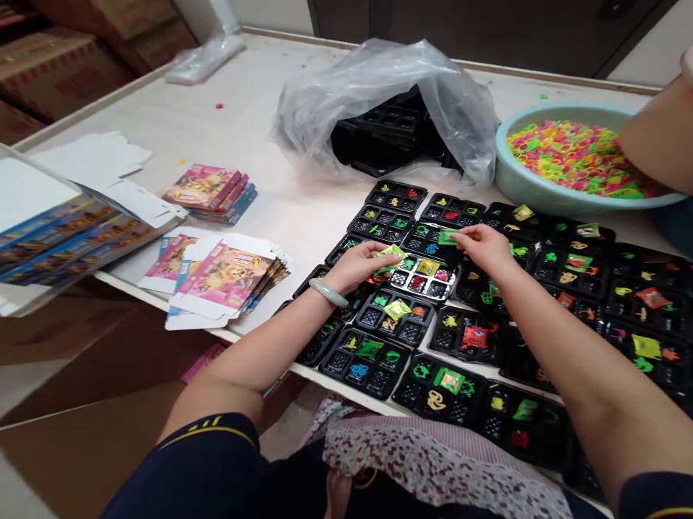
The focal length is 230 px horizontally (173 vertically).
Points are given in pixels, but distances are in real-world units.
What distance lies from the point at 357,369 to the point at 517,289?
0.274 metres

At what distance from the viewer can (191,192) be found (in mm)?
452

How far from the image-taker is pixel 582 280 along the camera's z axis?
1.203 feet

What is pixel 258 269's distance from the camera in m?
0.407

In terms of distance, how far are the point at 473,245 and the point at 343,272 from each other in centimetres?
20.4

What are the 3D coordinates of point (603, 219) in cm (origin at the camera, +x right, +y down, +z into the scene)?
(49.9, -10.2, 39.8)

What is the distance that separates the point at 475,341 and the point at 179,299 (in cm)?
48.3

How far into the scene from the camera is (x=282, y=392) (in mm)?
896

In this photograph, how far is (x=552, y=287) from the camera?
372mm

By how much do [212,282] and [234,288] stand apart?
0.142 ft

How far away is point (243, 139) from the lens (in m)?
0.645

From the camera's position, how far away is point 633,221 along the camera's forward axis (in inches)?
15.13

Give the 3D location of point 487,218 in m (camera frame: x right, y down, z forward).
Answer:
(0.286, -0.111, 0.438)

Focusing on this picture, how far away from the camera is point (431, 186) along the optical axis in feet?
1.623

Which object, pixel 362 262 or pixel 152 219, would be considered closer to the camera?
pixel 362 262

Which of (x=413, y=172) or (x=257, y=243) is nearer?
(x=257, y=243)

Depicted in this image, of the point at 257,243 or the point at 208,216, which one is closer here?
the point at 257,243

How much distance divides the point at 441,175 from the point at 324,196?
259 mm

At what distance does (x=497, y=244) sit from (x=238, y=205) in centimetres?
49.7

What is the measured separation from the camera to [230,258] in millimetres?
421

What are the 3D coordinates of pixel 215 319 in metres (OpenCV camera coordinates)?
(-0.206, 0.126, 0.391)
